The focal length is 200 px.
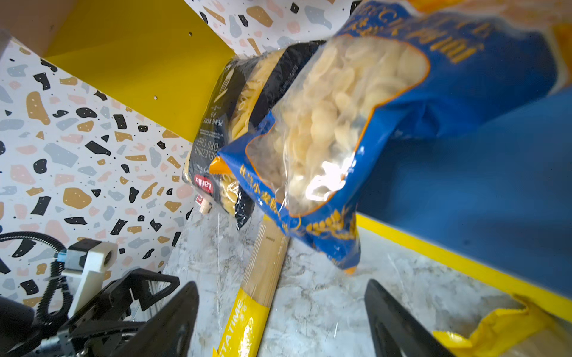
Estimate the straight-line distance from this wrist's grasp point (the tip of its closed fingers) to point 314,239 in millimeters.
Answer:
57

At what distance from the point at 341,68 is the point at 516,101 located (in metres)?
0.09

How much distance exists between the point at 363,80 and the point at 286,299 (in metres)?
0.34

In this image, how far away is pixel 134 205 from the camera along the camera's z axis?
2.241ft

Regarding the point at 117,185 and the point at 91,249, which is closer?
the point at 91,249

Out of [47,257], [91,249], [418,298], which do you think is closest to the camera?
[418,298]

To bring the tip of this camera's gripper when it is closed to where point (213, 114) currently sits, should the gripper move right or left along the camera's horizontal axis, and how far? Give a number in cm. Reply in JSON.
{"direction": "left", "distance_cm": 10.6}

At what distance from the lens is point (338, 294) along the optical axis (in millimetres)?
285

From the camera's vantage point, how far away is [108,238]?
65.6cm

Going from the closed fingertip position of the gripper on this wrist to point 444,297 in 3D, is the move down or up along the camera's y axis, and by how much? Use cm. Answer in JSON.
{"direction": "down", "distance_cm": 6.9}

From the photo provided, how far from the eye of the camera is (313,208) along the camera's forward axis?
122 millimetres

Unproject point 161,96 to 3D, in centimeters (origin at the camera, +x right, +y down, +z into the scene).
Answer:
(-21.5, -13.4, 35.8)

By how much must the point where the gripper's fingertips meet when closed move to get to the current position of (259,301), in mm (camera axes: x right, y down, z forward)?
(-38, 153, 255)

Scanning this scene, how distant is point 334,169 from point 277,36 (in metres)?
0.47

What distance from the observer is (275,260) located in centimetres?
36.4

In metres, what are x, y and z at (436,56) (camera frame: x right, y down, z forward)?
(0.073, -0.053, 0.094)

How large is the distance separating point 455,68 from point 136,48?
42.0 centimetres

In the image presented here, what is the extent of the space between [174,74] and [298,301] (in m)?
0.43

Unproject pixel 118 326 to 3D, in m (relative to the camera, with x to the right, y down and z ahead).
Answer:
(-0.200, 0.173, 0.246)

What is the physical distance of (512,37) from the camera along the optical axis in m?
0.09

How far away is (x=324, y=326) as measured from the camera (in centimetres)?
28.2

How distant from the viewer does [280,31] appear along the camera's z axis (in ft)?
1.49

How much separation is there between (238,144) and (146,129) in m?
0.63

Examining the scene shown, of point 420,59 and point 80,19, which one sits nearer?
point 420,59

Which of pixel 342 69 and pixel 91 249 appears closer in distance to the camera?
pixel 342 69

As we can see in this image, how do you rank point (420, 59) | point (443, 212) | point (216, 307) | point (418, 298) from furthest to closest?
point (216, 307) → point (418, 298) → point (443, 212) → point (420, 59)

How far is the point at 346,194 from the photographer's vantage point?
11.0 centimetres
